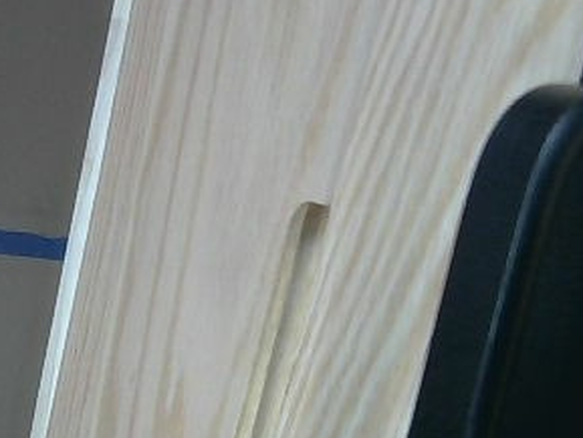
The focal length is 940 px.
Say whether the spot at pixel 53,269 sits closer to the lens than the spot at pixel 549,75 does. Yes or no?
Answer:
No.
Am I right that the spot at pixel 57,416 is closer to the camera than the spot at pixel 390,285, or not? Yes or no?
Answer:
No.
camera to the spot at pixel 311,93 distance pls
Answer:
24.6 centimeters.
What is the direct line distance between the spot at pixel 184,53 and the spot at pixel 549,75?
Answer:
15.0 centimeters.
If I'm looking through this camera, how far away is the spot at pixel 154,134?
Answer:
31.8 centimeters.
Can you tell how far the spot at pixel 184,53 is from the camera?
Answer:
30.6 centimeters.
